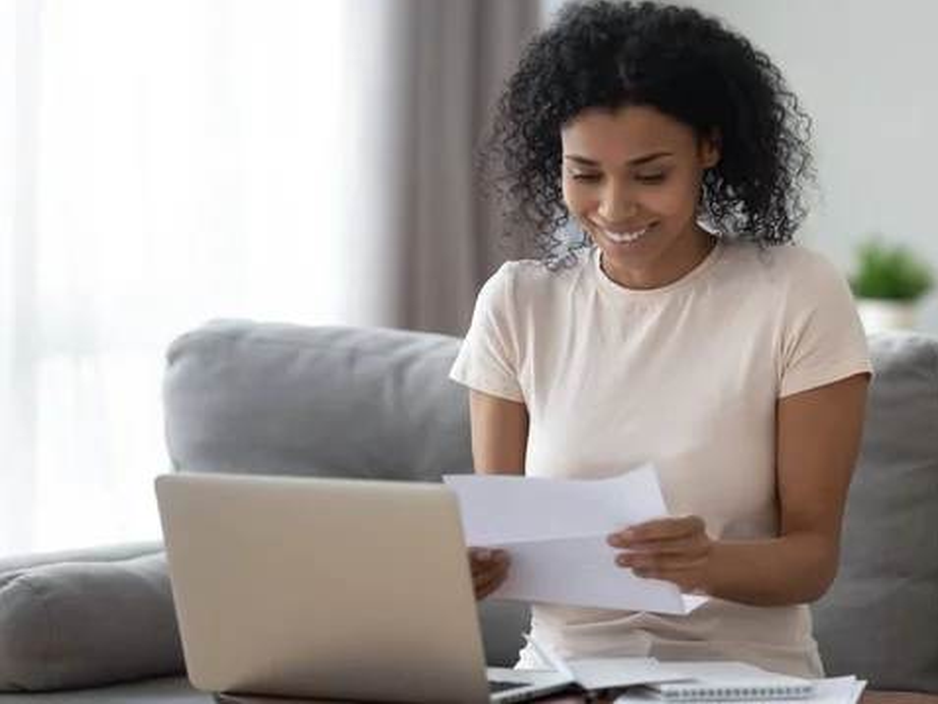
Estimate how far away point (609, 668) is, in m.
2.58
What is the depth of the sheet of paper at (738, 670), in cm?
258.6
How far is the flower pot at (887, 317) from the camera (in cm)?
485.9
